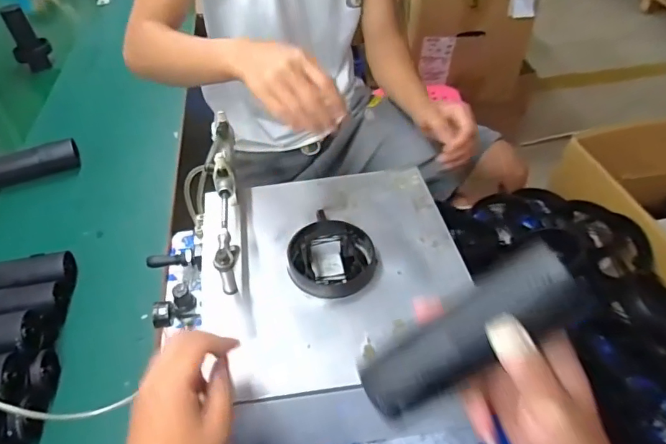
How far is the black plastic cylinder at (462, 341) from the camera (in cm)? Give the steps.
Opposite edges: (372, 405), (589, 260)
Physical size ≈ 17.9 cm
Size in pixels = √((589 - 372)² + (405 - 260)²) = 261 px
Focal length ≈ 470 px
Depth = focal length · physical size / size in pixels = 470 · 17.9 / 261 = 32.2 cm
